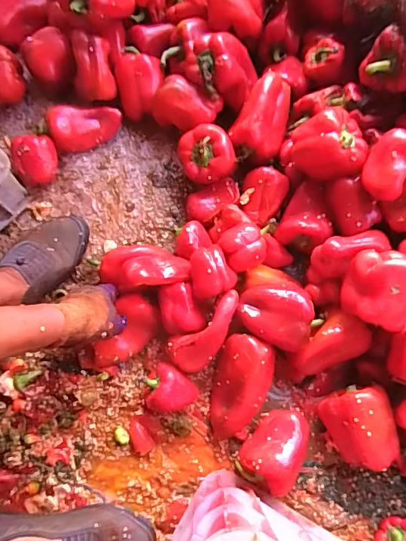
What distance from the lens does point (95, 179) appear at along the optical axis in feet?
2.44

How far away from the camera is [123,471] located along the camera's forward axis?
643 mm

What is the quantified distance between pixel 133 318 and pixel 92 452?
20.7cm

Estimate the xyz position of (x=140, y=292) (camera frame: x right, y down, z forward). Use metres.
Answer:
(-0.095, 0.034, 0.672)

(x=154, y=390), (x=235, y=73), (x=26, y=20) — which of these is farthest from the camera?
(x=26, y=20)

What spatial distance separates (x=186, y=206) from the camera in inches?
27.58

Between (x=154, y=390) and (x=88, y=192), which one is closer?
(x=154, y=390)

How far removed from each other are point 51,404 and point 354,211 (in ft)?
1.70

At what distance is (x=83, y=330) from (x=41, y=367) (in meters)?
0.17

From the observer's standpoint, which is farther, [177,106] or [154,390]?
[177,106]

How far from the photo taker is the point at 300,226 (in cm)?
64.9

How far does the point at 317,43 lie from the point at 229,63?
16.0 centimetres

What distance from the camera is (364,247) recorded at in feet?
1.98

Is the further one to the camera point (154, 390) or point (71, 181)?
point (71, 181)

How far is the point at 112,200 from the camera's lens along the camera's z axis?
73.4cm

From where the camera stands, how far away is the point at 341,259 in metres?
0.60

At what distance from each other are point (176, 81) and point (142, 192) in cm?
18.0

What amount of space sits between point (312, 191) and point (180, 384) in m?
0.35

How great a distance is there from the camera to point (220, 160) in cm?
67.1

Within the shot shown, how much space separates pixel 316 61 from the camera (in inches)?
27.51

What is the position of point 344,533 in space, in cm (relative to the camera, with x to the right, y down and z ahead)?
(20.5, 38.2, 62.0)

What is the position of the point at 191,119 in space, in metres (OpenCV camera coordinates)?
(-0.018, -0.240, 0.710)

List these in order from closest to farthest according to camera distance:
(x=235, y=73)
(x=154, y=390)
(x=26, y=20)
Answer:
1. (x=154, y=390)
2. (x=235, y=73)
3. (x=26, y=20)
